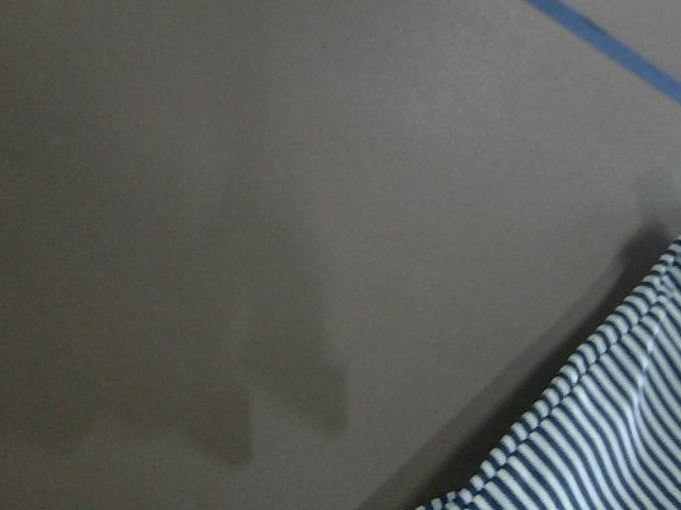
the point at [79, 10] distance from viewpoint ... 17.8 cm
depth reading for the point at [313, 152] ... 20.1 cm
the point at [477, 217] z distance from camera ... 22.3 cm
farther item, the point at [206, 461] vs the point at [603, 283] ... The point at [603, 283]
